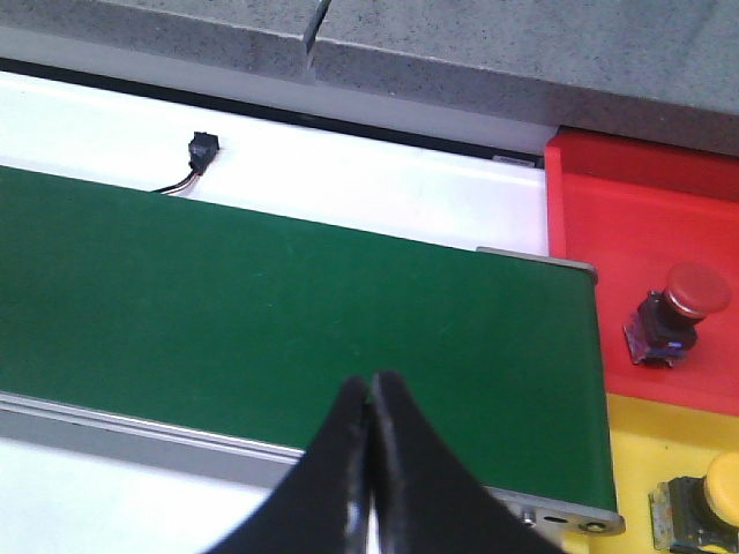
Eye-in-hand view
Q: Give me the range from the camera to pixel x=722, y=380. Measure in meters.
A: 0.403 m
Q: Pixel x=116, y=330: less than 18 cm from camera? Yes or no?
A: no
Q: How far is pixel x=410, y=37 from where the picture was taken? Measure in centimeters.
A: 47.1 cm
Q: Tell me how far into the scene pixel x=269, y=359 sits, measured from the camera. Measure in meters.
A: 0.310 m
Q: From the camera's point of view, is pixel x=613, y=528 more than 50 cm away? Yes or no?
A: no
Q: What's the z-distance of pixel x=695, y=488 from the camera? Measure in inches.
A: 12.1 in
